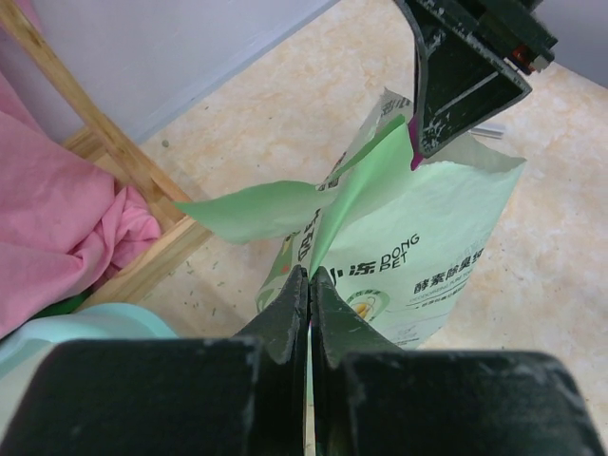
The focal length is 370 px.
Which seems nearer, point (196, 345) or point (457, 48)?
point (196, 345)

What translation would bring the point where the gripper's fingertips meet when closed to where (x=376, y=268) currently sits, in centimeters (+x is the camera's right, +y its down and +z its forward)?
(3.7, 0.3, 5.8)

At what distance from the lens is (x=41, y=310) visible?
12.94 inches

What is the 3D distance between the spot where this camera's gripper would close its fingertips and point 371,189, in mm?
57

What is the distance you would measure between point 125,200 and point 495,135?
0.523m

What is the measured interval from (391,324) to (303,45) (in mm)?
545

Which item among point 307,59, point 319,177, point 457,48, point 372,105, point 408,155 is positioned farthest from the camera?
point 307,59

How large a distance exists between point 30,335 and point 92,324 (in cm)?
4.0

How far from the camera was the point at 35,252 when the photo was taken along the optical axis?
32.4 cm

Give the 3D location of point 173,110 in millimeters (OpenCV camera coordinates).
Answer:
(-216, -188, 590)

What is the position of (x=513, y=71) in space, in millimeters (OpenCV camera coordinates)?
(115, -88, 206)

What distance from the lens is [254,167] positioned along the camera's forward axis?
1.759 feet

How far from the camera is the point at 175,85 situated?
1.915 ft

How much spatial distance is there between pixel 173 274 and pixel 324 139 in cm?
28.5

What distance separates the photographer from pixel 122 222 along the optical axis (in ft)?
1.505

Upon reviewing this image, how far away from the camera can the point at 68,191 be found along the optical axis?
42.3 centimetres

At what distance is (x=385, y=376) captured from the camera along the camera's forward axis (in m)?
0.032

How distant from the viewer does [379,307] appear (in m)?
0.236

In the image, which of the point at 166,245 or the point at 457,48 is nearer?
the point at 457,48

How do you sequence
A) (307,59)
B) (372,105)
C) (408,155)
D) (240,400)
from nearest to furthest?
(240,400), (408,155), (372,105), (307,59)

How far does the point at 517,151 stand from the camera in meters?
0.527

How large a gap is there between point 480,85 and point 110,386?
0.241 metres

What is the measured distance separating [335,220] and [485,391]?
0.126 meters

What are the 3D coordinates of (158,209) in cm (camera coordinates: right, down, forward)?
(-20.6, -2.6, 50.5)

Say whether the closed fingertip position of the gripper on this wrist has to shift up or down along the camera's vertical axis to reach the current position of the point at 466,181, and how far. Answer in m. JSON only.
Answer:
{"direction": "up", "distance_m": 0.046}

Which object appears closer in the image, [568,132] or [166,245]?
[166,245]

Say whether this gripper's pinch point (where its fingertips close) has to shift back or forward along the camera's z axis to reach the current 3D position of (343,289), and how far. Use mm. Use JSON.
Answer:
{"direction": "forward", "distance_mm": 54}
